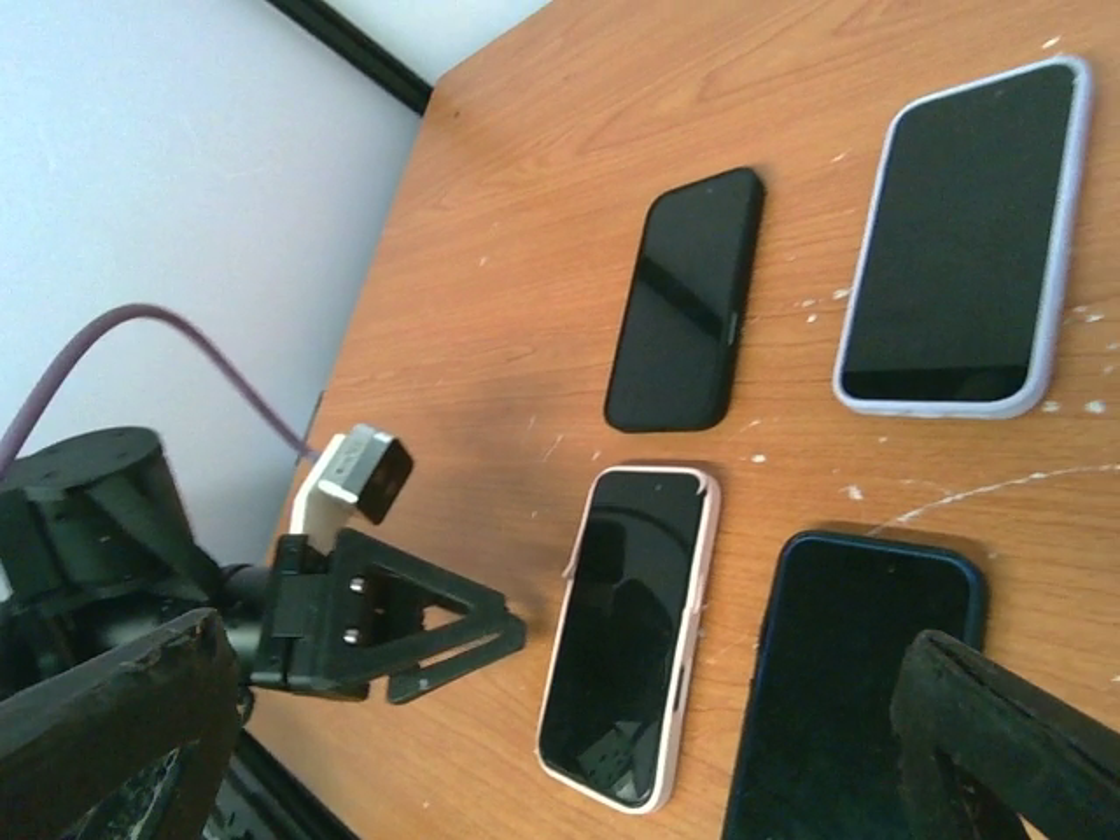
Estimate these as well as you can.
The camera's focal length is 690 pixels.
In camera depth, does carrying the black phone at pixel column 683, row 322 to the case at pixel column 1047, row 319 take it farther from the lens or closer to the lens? Closer.
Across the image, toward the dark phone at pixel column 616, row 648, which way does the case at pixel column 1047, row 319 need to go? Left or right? Left.
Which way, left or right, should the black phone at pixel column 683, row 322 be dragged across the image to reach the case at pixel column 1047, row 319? Right.
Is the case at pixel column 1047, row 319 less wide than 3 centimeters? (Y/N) N.
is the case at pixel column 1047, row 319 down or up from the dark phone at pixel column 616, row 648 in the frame Up.
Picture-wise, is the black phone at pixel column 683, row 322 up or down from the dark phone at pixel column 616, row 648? Up.
